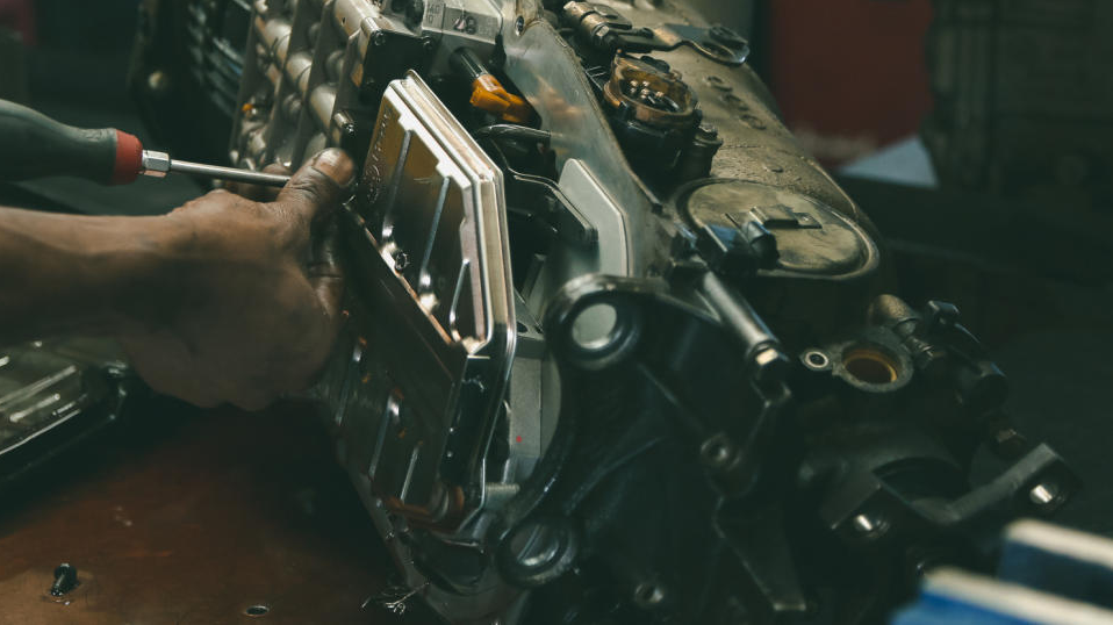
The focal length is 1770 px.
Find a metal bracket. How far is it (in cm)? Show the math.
Position in the image: (654, 37)
Edge pixels: (564, 14), (749, 51)
Apparent size = sqrt((749 - 564)**2 + (51 - 14)**2) = 189 px
Real size ~ 8.9 cm
Distance = focal length * real size / apparent size = 1770 * 8.9 / 189 = 83.3 cm
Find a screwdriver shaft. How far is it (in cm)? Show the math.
Position in the image: (229, 174)
Edge pixels: (171, 165), (286, 181)
Apparent size = sqrt((286 - 171)**2 + (181 - 165)**2) = 116 px
Real size ~ 5.6 cm
Distance = focal length * real size / apparent size = 1770 * 5.6 / 116 = 85.4 cm
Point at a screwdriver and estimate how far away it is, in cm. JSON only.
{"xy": [52, 146], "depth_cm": 84.0}
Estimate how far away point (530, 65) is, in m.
0.830
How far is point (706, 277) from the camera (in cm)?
70.6
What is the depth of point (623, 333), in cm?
71.2
